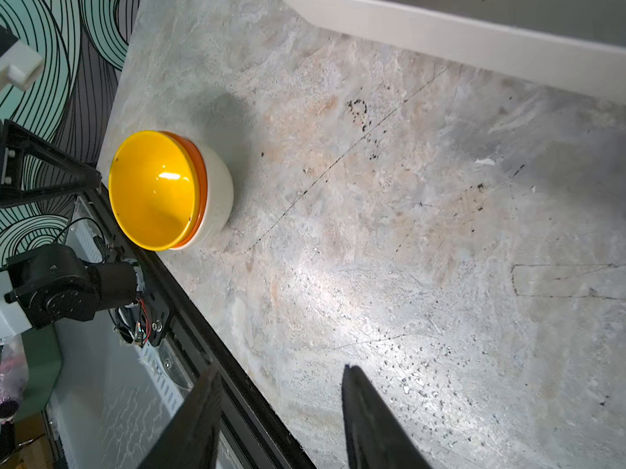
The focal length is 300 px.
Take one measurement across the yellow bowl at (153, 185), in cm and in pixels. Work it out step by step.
Real size ≈ 11.2 cm
Edge pixels: (153, 131), (153, 250)
Size in the image = 250 - 131 = 119 px
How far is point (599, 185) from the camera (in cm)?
17.2
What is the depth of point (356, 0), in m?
0.181
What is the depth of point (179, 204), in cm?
33.7
